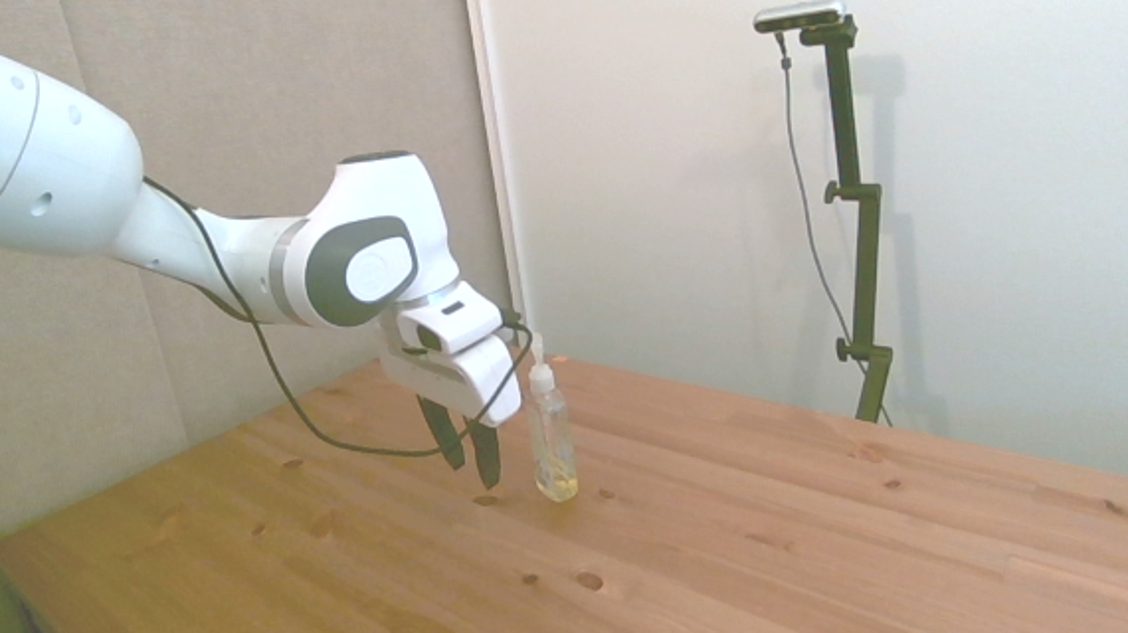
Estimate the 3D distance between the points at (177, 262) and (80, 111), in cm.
19.3
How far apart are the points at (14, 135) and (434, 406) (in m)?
0.478
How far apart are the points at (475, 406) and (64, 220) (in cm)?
37.0
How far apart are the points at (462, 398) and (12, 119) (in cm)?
42.4
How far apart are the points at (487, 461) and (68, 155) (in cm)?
46.6
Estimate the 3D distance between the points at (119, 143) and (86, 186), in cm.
3.6
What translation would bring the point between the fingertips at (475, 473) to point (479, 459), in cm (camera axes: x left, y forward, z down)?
-0.8, -4.7, -2.7
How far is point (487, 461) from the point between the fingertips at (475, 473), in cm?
5.7
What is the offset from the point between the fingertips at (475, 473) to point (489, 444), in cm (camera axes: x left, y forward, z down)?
-1.9, -5.3, -4.4
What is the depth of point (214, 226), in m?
0.666
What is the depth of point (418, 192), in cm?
69.6
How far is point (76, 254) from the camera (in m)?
0.500
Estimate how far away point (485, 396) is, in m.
0.694
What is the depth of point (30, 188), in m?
0.445
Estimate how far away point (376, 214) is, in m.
0.663
